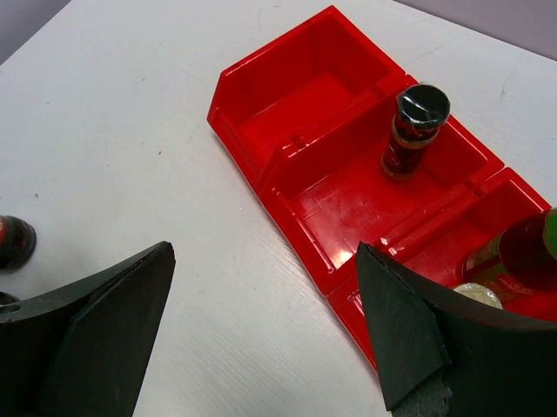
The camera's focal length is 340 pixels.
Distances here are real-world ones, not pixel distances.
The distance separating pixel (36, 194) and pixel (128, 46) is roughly 25 centimetres.
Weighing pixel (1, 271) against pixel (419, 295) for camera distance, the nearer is pixel (419, 295).
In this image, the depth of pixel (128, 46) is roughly 50 centimetres.
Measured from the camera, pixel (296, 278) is 35 centimetres away.
